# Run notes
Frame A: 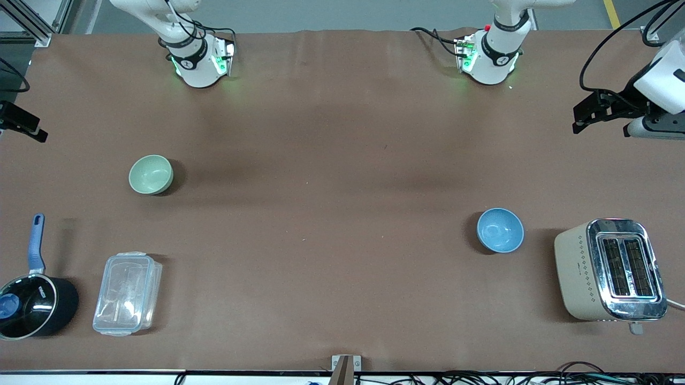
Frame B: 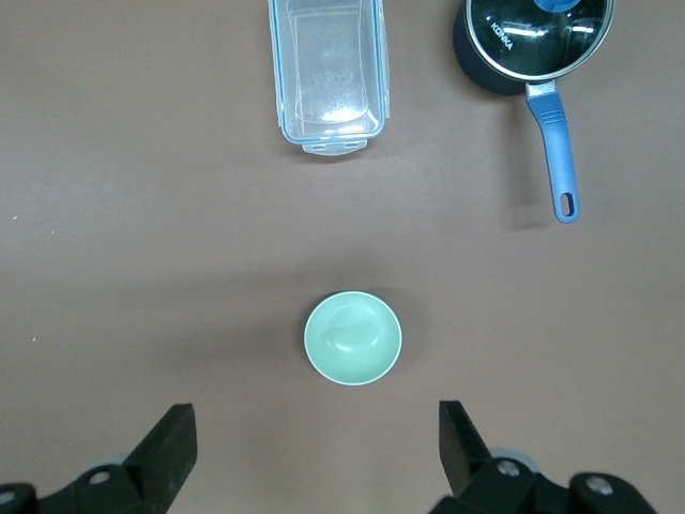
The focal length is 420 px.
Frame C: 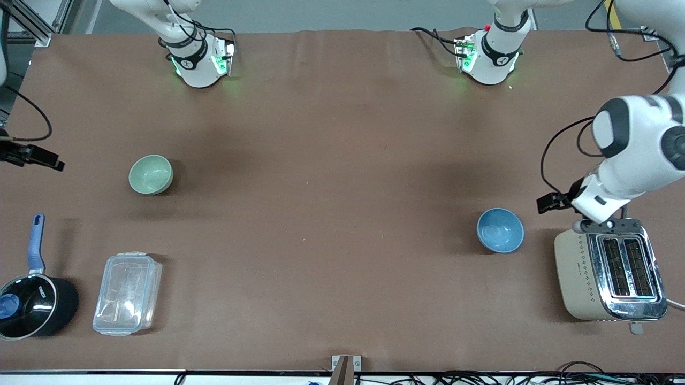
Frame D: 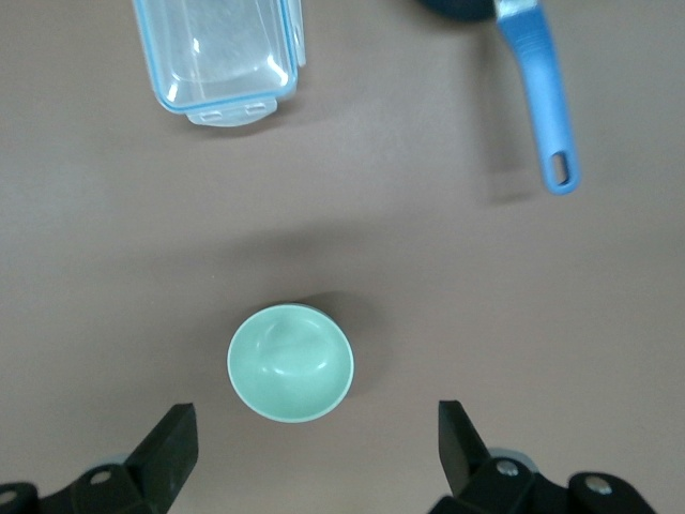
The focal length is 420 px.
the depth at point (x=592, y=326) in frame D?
Depth: 18.9 in.
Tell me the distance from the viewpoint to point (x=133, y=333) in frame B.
The camera is 24.8 in from point (x=133, y=333) in frame B.
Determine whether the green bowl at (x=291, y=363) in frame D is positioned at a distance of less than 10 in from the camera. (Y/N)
N
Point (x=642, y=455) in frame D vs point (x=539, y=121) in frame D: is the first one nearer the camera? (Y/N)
N
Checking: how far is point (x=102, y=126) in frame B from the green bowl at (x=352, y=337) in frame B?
They're about 18.7 in apart.
